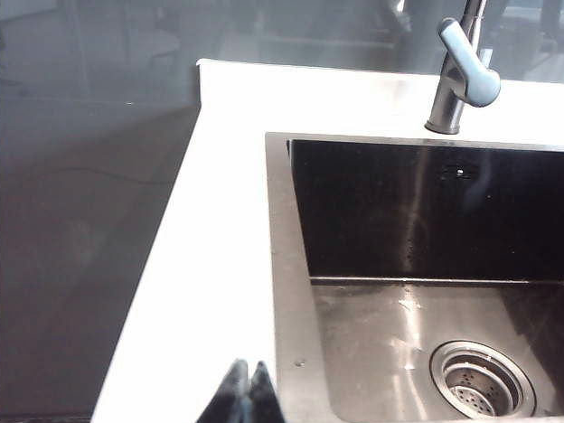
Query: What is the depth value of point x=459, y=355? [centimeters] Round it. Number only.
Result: 49
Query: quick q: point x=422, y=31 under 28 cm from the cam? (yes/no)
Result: no
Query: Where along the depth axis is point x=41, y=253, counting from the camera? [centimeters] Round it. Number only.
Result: 71
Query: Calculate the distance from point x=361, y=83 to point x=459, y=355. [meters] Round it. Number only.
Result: 0.38
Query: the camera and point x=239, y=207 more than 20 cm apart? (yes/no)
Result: yes
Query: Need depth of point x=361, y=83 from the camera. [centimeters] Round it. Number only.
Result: 59
